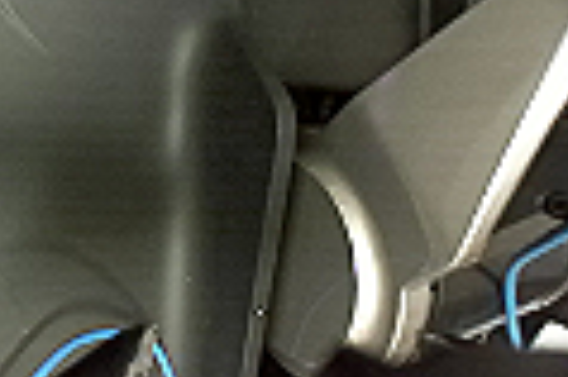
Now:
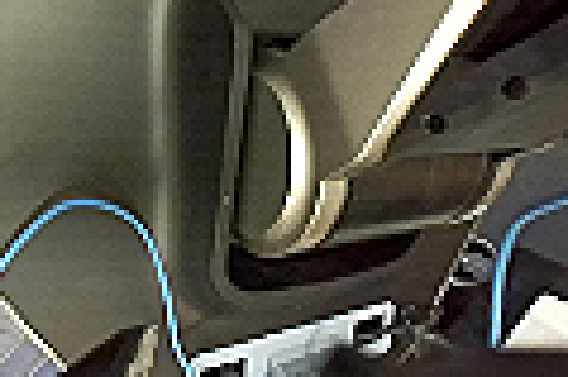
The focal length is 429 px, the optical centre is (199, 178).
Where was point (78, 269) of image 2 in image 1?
out of view
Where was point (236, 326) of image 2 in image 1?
out of view
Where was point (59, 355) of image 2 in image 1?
out of view
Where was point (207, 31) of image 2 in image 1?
[239, 107]
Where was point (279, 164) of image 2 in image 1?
[334, 284]
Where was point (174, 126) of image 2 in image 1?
[193, 220]
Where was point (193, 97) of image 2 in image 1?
[219, 187]
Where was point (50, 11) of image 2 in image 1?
[36, 89]
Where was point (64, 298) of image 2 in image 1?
out of view
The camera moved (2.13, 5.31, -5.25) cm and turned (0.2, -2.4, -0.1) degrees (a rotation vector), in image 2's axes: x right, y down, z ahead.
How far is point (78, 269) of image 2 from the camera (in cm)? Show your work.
Match in image 1: out of view, so can't triangulate
Estimated depth ≈ 26.0 cm
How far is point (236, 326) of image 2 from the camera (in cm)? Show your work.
Match in image 1: out of view, so can't triangulate
Estimated depth ≈ 32.4 cm
